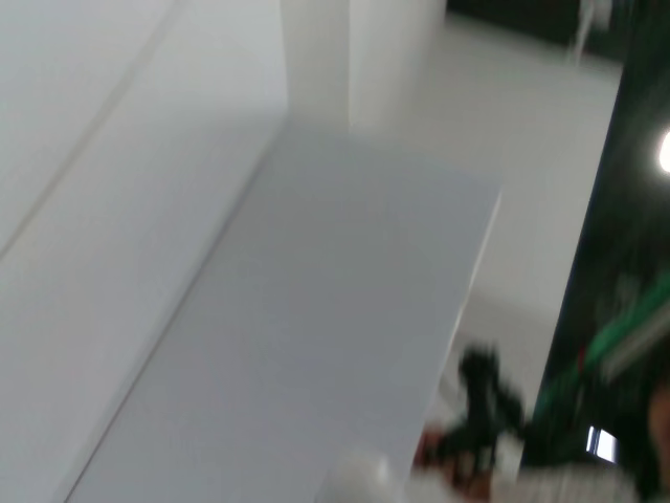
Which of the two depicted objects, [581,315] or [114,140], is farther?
[581,315]

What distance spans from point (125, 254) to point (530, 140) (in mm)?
1728

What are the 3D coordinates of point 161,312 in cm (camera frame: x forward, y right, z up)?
(85.8, -22.3, -7.8)

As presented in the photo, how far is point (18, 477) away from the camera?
0.675 m

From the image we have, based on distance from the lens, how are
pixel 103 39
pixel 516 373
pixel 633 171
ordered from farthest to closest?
pixel 633 171 > pixel 516 373 > pixel 103 39

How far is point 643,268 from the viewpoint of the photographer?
3.635 meters

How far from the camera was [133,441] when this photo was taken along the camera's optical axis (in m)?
0.823

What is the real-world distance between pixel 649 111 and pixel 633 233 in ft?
2.391

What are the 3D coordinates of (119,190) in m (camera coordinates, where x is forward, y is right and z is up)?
(0.667, -0.217, 0.067)

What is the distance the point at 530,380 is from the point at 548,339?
138mm

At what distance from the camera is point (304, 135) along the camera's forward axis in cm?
103.0

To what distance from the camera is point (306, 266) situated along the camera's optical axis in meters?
0.929

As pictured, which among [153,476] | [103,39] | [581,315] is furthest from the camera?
[581,315]

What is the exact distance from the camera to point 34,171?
53.7cm

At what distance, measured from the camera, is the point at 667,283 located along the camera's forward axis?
2.943 metres

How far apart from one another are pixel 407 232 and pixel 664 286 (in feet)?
8.074

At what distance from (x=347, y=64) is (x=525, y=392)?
3.295 ft

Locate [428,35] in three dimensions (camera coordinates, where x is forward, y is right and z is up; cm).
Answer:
(217.3, 34.1, 74.4)

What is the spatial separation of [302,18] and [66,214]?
1.896 feet

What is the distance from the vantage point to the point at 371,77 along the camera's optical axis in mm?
1598

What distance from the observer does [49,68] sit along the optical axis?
0.513 meters

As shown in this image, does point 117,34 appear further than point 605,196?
No

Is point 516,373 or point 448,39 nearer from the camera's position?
point 516,373
